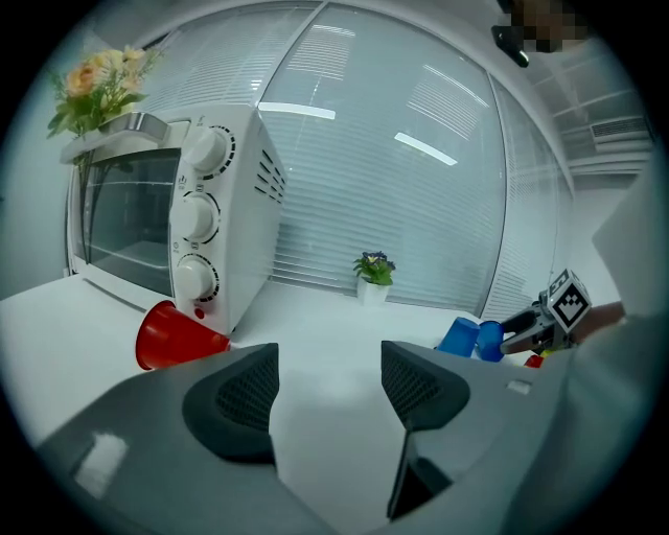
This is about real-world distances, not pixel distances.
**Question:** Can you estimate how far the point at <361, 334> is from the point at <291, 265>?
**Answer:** 29.4 centimeters or so.

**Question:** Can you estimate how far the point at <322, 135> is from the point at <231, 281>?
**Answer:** 48.8 centimeters or so.

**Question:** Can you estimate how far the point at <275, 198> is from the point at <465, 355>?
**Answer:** 42.9 centimeters or so.

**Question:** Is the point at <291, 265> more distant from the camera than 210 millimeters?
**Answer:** yes

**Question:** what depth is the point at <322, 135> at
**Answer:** 40.0 centimeters, roughly.

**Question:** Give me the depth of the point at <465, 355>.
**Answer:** It's about 19.4 centimeters away.

